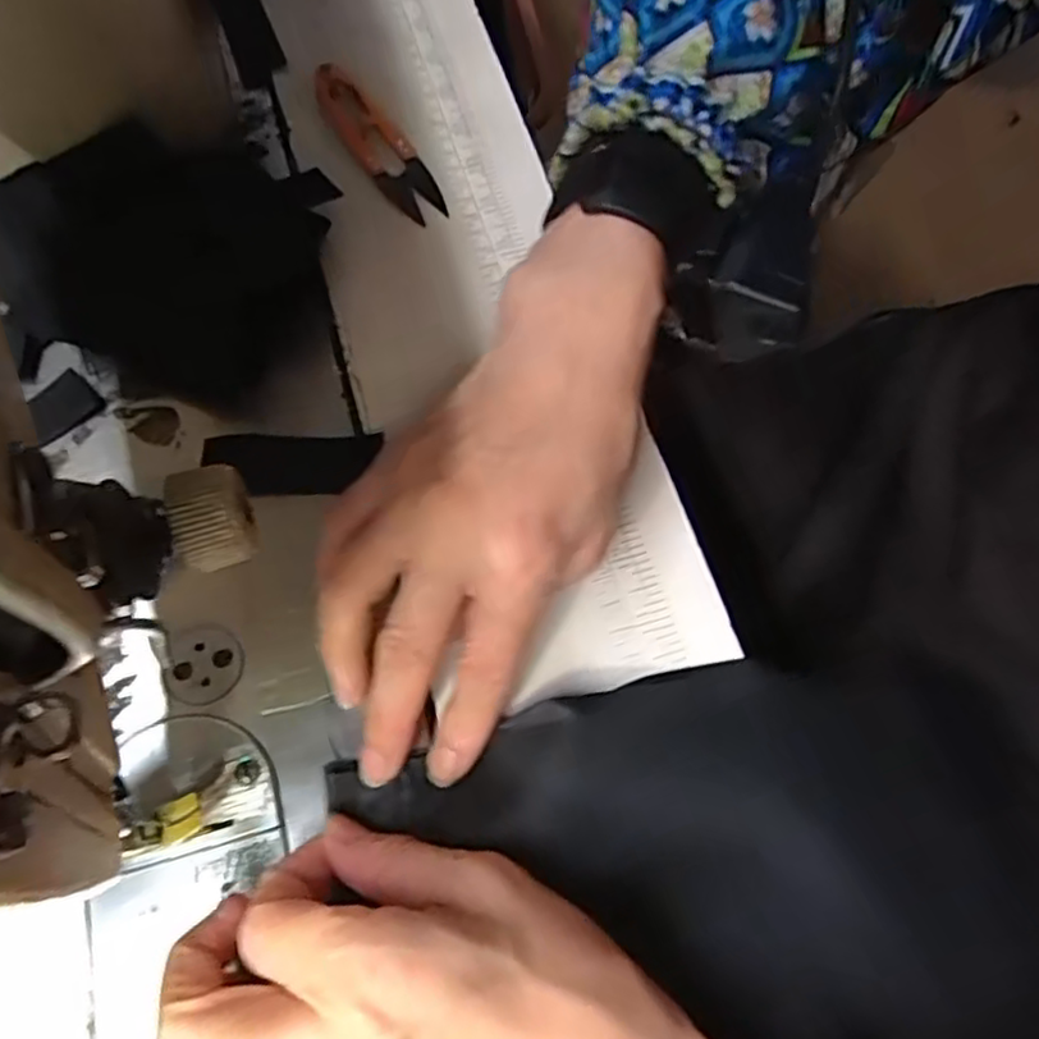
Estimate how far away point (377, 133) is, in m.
0.370
